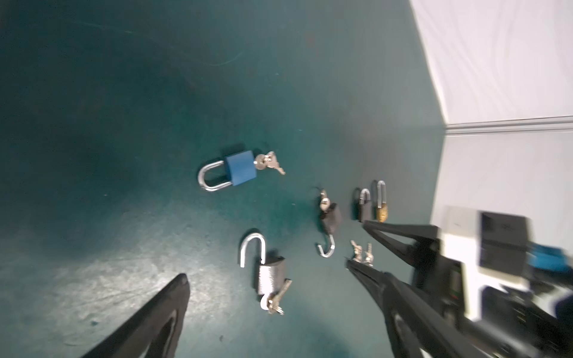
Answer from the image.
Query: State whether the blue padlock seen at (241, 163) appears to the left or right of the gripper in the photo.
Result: Left
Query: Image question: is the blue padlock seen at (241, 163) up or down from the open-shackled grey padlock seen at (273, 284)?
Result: Up
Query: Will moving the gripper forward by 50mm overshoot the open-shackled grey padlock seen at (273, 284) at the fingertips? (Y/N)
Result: N
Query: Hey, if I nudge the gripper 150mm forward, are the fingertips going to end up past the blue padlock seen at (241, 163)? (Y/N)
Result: Y
